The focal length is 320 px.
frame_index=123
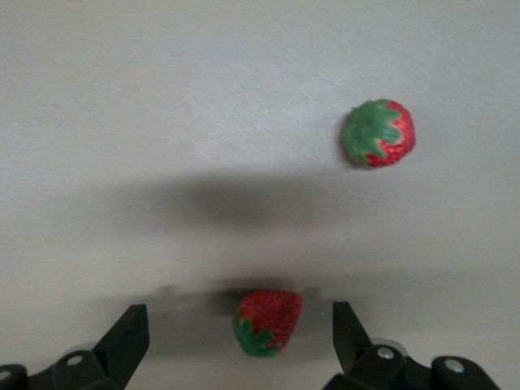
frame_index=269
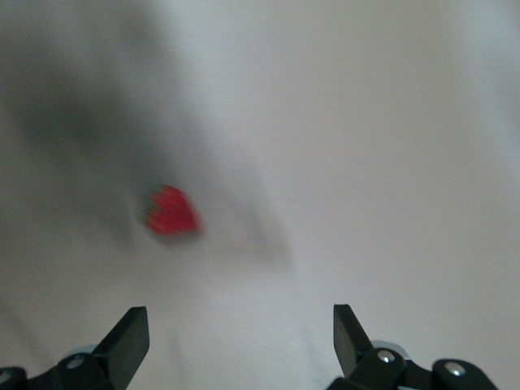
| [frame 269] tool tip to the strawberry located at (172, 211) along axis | 5.0 cm. |
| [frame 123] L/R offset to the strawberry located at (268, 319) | 1.4 cm right. |
